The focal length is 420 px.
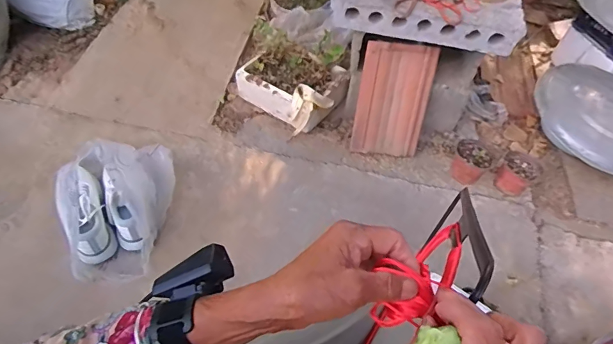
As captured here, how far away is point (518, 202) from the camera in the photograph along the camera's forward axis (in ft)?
4.13

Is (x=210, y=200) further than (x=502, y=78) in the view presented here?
No

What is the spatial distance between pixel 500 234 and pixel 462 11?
0.62 m

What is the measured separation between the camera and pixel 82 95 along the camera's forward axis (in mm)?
1419

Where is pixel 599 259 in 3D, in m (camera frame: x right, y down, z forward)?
(0.806, 0.242, 1.143)

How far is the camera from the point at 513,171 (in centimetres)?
126.1

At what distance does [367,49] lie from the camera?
1156mm

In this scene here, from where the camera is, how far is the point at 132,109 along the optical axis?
1.42 metres

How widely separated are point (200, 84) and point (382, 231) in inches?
50.17

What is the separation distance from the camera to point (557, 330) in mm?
1011

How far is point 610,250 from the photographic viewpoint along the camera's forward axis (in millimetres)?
1160

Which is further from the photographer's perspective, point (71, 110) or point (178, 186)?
point (71, 110)

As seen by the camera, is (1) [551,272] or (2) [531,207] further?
(2) [531,207]

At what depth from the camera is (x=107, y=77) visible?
4.832 feet

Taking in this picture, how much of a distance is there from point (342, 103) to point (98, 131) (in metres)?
0.81

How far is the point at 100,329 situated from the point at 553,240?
1.21 metres

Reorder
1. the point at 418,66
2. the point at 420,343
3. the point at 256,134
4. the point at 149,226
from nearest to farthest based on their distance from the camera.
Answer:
the point at 420,343
the point at 149,226
the point at 418,66
the point at 256,134

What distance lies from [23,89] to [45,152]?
36.3 cm

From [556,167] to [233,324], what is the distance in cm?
136.5

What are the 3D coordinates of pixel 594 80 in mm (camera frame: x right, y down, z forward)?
(938, -299, 1356)

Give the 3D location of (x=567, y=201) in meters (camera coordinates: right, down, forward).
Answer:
(0.810, 0.092, 1.289)

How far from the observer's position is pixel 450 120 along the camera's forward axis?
136.6cm

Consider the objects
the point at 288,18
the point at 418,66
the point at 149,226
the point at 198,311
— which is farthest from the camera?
the point at 288,18
